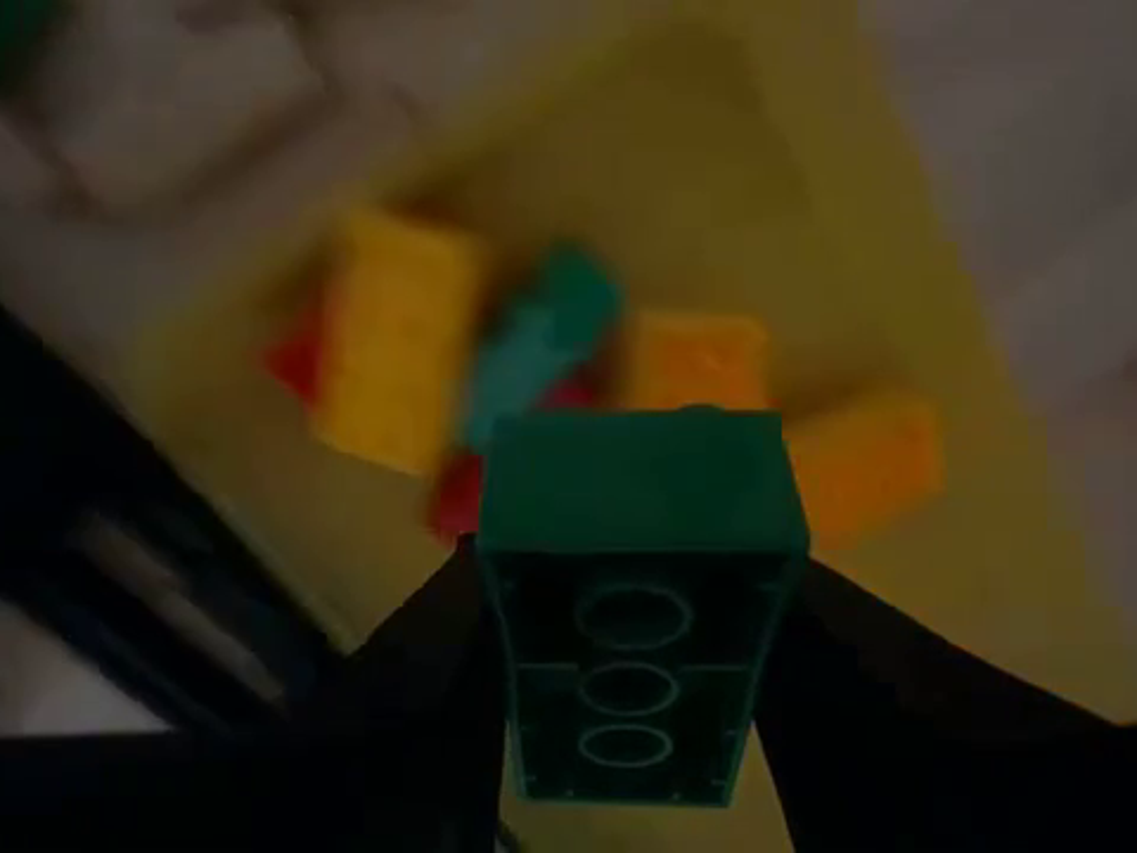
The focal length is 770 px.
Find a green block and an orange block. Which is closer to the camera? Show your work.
Green block: at (640, 546), depth ≈ 7.7 cm
Orange block: at (868, 449), depth ≈ 23.9 cm
Comparison: 7.7 < 23.9
Closer to the camera: green block
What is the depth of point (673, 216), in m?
0.23
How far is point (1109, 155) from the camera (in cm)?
22.5
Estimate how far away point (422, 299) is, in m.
0.19
